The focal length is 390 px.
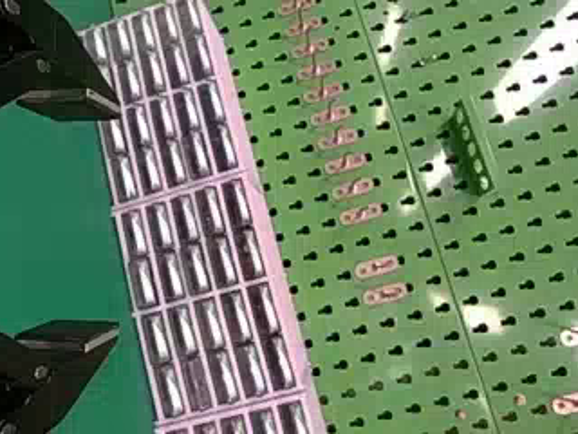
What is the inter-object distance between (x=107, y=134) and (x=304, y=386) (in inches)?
19.76

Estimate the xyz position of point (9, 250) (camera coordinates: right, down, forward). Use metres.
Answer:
(-0.291, 0.035, 0.404)

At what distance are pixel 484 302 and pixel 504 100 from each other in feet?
1.226

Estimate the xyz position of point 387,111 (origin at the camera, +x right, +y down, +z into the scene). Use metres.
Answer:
(0.188, -0.202, 0.745)

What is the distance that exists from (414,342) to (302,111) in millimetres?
477

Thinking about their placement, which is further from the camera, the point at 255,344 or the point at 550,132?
the point at 550,132

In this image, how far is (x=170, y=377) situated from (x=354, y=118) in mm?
550

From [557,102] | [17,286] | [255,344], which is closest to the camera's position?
[17,286]

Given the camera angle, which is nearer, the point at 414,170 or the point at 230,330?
the point at 230,330

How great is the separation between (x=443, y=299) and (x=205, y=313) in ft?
1.346

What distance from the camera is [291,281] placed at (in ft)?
2.365

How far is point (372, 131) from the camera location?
742 mm

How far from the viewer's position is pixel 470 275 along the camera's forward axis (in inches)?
26.85

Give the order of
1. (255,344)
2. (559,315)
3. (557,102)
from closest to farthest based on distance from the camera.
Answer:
(255,344), (559,315), (557,102)

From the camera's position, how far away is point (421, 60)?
2.463ft

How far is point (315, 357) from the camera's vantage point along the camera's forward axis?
697 mm

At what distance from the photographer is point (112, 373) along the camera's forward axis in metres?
0.510

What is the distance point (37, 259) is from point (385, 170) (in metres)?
0.564

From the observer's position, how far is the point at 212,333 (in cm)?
57.2

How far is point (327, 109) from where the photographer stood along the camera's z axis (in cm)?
76.0

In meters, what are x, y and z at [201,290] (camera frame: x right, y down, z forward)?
(-0.130, 0.109, 0.582)

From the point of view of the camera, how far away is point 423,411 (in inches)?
26.05

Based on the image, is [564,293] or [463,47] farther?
[463,47]
